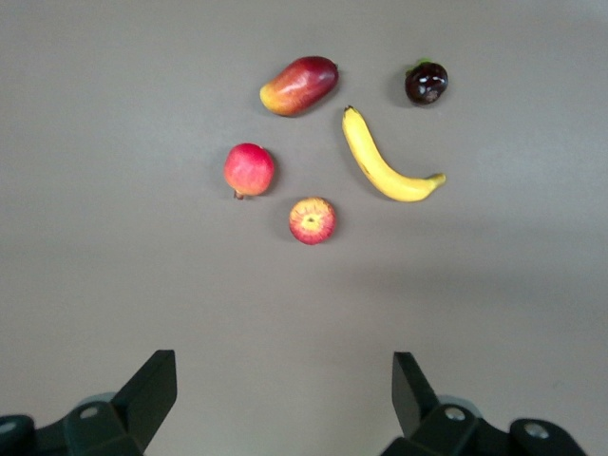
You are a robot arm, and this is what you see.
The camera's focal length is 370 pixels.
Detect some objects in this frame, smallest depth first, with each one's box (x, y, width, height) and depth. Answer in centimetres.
1. red apple: [260, 56, 79, 60], 53.6 cm
2. red apple: [223, 143, 52, 57], 54.2 cm
3. red apple: [289, 197, 47, 48], 55.1 cm
4. yellow banana: [342, 105, 104, 97], 56.5 cm

